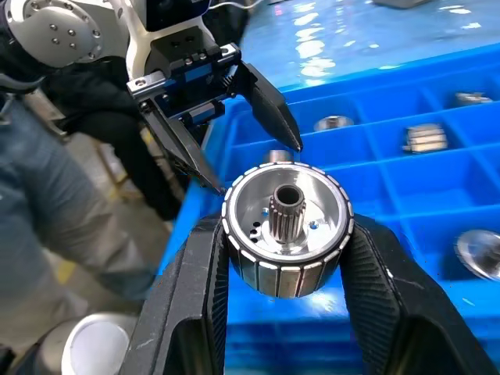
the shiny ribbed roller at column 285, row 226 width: 34 millimetres.
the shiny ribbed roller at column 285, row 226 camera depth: 79 millimetres.
